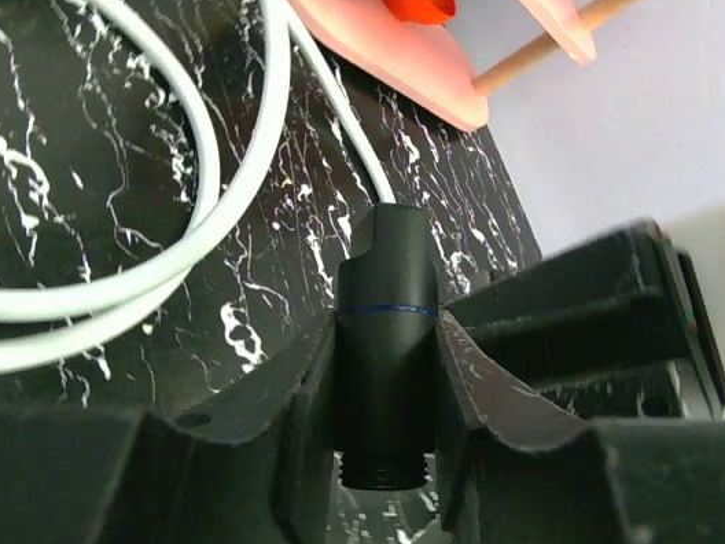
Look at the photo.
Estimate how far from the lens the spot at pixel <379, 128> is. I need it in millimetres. Approx. 585 mm.
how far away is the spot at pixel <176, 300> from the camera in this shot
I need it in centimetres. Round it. Approx. 33 cm.
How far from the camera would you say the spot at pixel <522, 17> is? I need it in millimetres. Approx. 835 mm.
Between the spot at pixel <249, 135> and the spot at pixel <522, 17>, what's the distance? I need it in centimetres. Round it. Approx. 61 cm.
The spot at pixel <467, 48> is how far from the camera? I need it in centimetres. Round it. Approx. 89 cm.
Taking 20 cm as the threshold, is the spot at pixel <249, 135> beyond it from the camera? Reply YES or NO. YES.
